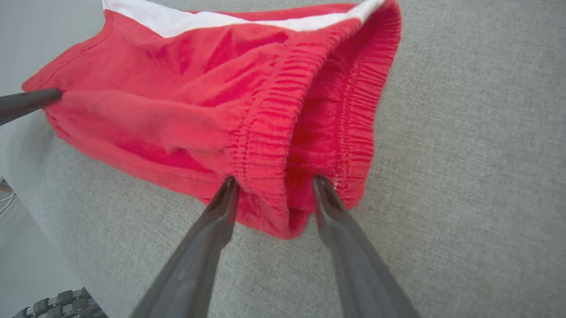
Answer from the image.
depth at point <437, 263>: 9 cm
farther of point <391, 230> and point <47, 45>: Point <47, 45>
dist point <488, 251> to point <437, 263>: 2 cm
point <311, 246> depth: 11 cm
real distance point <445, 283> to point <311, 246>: 6 cm
